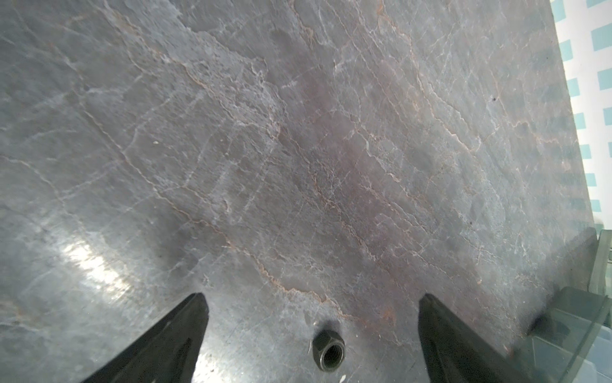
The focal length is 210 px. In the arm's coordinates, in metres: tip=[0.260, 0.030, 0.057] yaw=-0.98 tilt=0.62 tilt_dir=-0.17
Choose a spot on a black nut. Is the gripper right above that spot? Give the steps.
Black nut: pixel (328, 343)
Going straight down, the gripper lands at: (273, 266)
Offset right in the image ≈ 0.035 m
Offset up in the image ≈ -0.052 m
Image right, in the arm's axes = (cos(yaw), sin(yaw)) = (cos(-0.98), sin(-0.98)) = (0.557, -0.830)
Image up, in the arm's axes = (-sin(yaw), cos(yaw)) = (0.830, 0.557)
Move = offset right × image right + offset up × image up = 0.035 × (0.557, -0.830) + (-0.052) × (0.830, 0.557) = (-0.024, -0.058) m
Target = tip + move = (0.260, 0.030) + (-0.024, -0.058) = (0.236, -0.028) m
Distance to move = √((-0.024)² + (-0.058)²) = 0.063 m
Lined up (within 0.02 m)? 0.063 ≥ 0.02, so no
